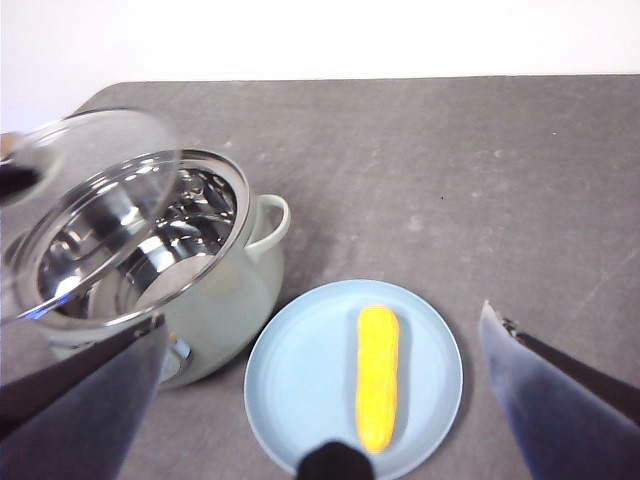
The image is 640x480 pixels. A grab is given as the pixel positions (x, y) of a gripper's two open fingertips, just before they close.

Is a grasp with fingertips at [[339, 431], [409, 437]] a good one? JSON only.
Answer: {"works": false, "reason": "off_balance"}

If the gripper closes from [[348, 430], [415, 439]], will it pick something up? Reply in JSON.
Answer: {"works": false, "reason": "off_balance"}

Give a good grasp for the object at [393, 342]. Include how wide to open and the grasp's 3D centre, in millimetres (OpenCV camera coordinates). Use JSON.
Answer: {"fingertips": [[348, 381], [411, 381]], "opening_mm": 57, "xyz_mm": [47, 130, 409]}

